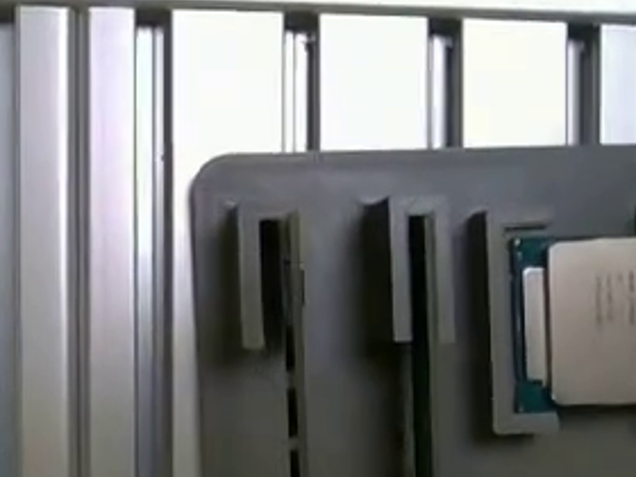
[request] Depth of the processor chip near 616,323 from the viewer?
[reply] 9.2 inches
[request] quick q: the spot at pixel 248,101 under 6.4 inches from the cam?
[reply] no
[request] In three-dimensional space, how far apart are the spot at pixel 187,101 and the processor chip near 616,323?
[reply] 5.0 inches
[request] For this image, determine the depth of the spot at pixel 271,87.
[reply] 9.7 inches
